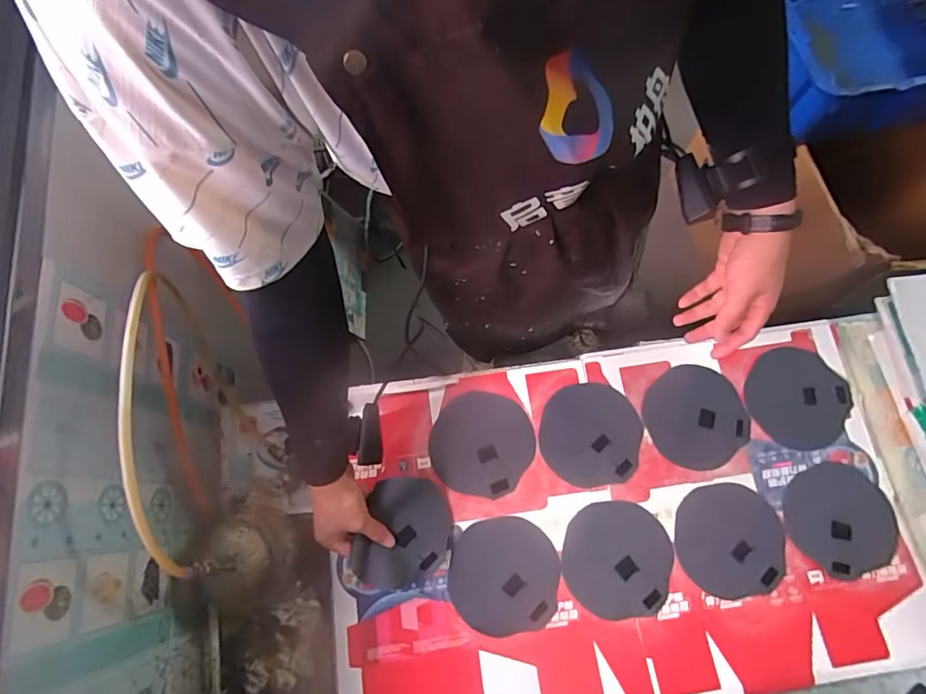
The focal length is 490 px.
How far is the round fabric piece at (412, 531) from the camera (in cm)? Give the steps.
Opposite edges: (400, 476), (400, 589)
Actual size ~ 15.0 cm
Size in the image = 589 - 476 = 113 px
Depth = focal length * actual size / size in the image = 490 * 15.0 / 113 = 65.0 cm
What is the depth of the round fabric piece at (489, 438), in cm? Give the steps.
Opposite edges: (482, 391), (482, 497)
Actual size ~ 15.3 cm
Size in the image = 497 - 391 = 106 px
Depth = focal length * actual size / size in the image = 490 * 15.3 / 106 = 70.7 cm
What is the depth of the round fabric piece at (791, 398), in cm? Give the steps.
Opposite edges: (743, 397), (852, 398)
Actual size ~ 15.9 cm
Size in the image = sqrt((852 - 743)**2 + (398 - 397)**2) = 109 px
Depth = focal length * actual size / size in the image = 490 * 15.9 / 109 = 71.5 cm
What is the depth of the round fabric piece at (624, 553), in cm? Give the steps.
Opposite edges: (617, 501), (617, 620)
Actual size ~ 16.1 cm
Size in the image = 620 - 501 = 119 px
Depth = focal length * actual size / size in the image = 490 * 16.1 / 119 = 66.3 cm
